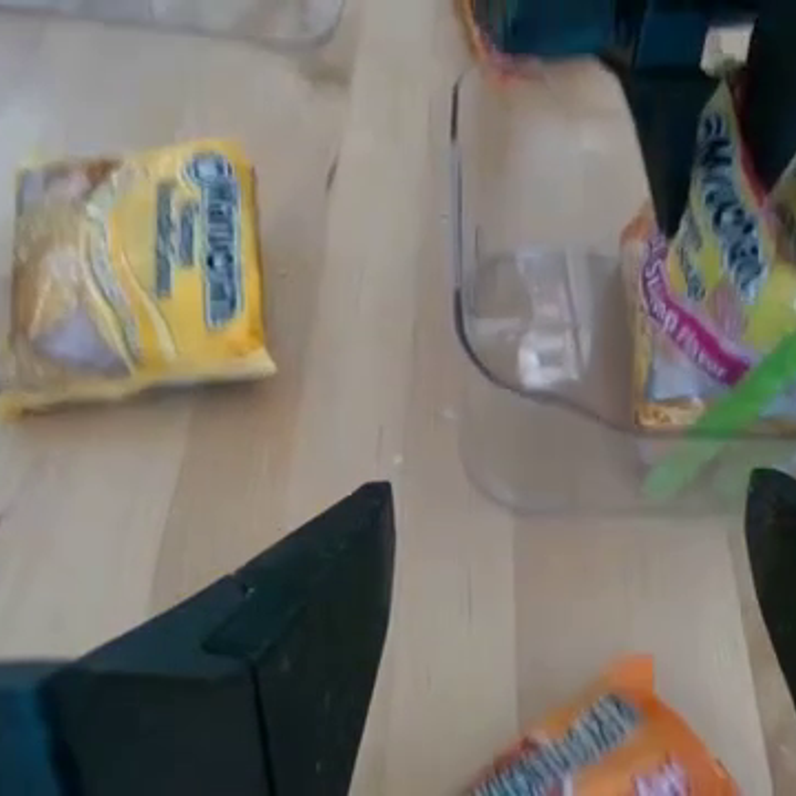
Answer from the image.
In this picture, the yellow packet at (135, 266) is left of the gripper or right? left
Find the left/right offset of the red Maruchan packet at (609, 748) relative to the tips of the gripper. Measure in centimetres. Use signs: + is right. +3
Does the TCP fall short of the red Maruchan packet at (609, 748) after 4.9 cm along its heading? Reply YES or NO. YES
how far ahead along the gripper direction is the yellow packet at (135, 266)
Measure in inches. 8
